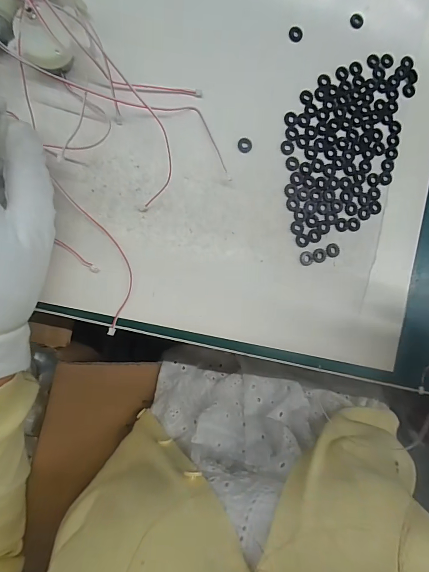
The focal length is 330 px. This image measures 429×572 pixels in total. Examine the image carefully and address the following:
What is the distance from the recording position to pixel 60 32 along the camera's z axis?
201mm

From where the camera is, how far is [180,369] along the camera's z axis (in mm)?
374

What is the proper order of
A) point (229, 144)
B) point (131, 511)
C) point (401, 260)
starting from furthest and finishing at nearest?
point (401, 260) → point (229, 144) → point (131, 511)

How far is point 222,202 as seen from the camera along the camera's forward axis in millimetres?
246

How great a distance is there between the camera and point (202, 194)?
24.3cm

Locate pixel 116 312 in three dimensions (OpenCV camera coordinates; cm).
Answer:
(-6.8, 1.9, 23.1)

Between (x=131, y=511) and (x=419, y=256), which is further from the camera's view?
(x=419, y=256)

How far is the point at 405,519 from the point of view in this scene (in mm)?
188

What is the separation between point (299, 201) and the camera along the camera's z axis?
0.26m

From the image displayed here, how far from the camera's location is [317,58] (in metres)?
0.26

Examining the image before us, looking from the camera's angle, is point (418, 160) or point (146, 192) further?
point (418, 160)

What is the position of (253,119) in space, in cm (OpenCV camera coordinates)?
(2.9, -12.4, 24.9)

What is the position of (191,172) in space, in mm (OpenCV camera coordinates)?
(-17, -82, 242)

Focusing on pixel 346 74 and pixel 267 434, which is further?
pixel 267 434

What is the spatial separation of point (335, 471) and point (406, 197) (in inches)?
8.43

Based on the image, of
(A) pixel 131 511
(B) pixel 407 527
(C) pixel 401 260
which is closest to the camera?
(B) pixel 407 527

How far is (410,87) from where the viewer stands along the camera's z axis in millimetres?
270

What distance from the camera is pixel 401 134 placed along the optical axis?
10.56 inches

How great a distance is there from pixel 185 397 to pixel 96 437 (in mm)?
93

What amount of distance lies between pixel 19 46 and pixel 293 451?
326mm

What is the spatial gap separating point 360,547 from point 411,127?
0.29 m

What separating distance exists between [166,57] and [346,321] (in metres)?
0.24

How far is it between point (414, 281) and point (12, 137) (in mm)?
299
